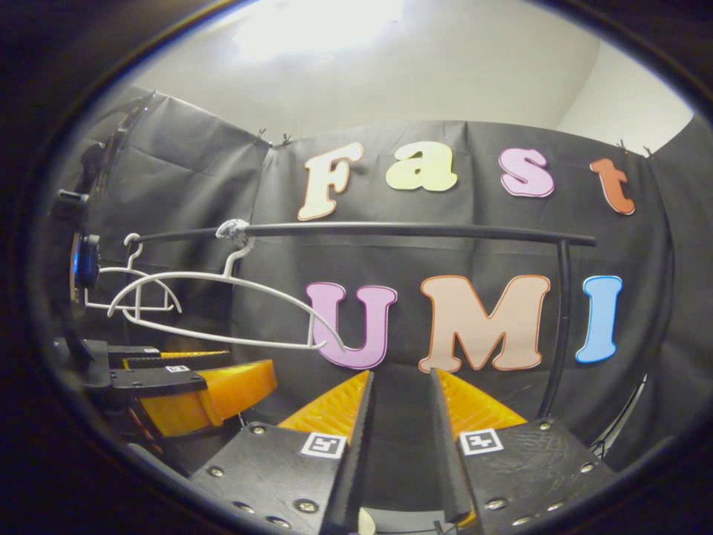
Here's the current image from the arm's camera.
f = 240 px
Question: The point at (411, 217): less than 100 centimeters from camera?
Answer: Yes.

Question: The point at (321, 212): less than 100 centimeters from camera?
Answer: Yes.

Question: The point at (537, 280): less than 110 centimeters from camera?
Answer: Yes.

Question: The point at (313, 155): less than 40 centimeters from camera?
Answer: No.

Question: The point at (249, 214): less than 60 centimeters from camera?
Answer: No.

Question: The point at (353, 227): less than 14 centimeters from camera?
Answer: No.

